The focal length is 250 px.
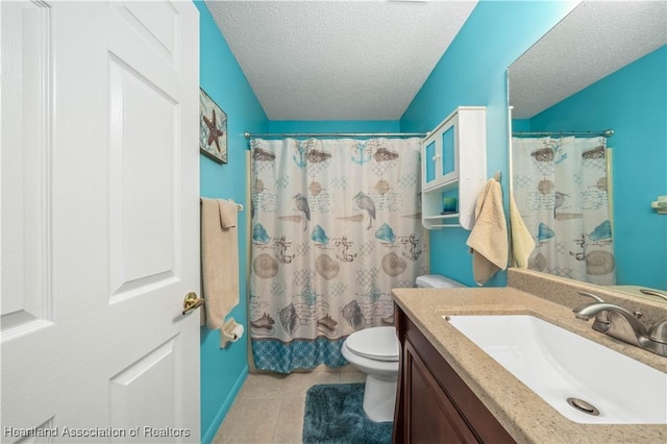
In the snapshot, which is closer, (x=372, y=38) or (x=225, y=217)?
(x=225, y=217)

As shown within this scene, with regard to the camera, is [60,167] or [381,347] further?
[381,347]

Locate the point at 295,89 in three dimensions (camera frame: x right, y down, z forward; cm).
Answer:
(-32, -111, 209)

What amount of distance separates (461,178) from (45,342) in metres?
1.44

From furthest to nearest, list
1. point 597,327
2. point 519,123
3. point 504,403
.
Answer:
point 519,123 → point 597,327 → point 504,403

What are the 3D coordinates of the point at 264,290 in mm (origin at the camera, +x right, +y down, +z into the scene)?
(-531, 523, 1907)

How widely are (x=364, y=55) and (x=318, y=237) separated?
1.30 meters

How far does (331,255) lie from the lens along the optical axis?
1932 mm

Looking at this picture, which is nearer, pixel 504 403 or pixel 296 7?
pixel 504 403

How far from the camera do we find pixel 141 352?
0.59 metres

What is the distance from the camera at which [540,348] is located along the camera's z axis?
0.74 m

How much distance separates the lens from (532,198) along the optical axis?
39.8 inches

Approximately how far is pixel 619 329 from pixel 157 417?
1.20 metres

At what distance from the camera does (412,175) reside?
76.3 inches

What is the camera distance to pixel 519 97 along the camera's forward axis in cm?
104

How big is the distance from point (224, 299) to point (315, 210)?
0.94 meters

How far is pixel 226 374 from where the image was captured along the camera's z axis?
1.53 m

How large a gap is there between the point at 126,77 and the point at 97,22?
99 mm

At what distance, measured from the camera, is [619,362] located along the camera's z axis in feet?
1.85

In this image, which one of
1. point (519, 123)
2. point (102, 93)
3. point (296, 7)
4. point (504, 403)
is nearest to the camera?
point (504, 403)

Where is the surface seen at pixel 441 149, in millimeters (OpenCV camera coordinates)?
(620, -416, 1430)

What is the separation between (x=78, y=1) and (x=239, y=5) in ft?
3.60

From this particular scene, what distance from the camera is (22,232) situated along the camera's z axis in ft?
1.25
